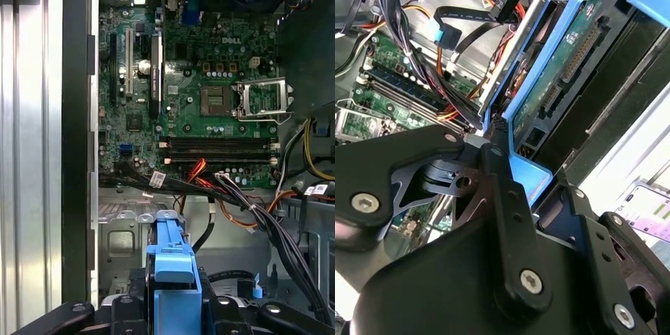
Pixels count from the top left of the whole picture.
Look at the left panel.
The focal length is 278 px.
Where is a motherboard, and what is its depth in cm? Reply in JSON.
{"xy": [207, 91], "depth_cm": 37.3}
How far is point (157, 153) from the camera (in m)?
0.369
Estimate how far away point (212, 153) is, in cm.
36.5
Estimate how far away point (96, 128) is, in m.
0.216
